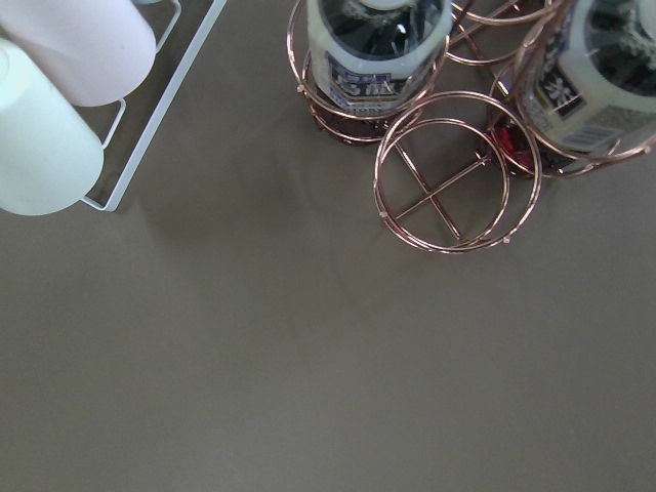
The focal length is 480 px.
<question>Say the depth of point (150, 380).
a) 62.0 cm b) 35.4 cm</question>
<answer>b) 35.4 cm</answer>
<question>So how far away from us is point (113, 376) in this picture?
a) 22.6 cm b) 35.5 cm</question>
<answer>b) 35.5 cm</answer>
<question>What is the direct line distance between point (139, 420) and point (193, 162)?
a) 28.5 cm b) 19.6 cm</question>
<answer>b) 19.6 cm</answer>
